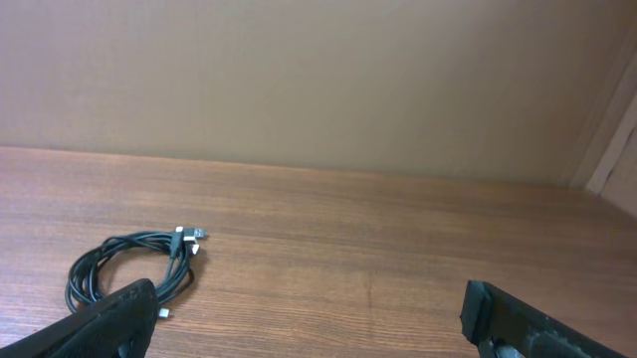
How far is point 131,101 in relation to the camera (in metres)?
0.61

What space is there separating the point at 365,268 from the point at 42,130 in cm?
68.4

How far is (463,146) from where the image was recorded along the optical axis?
0.63 metres

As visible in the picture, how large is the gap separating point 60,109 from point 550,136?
946 millimetres

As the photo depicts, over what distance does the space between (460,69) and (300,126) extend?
1.000ft

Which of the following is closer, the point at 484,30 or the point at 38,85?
the point at 484,30

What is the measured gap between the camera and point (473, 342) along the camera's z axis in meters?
0.09

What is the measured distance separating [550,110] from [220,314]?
65.2 centimetres

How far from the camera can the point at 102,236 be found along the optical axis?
0.41 meters

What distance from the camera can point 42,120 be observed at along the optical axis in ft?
2.06

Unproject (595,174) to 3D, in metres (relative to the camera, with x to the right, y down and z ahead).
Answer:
(0.553, -0.007, 0.631)

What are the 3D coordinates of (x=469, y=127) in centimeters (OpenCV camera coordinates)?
(29.3, -9.6, 61.2)

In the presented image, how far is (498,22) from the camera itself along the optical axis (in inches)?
20.95

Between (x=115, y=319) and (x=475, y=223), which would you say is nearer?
(x=115, y=319)

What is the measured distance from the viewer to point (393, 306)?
0.34m

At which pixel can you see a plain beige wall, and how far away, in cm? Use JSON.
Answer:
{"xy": [318, 81], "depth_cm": 58.2}

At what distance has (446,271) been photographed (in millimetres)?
391

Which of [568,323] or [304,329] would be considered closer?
[304,329]
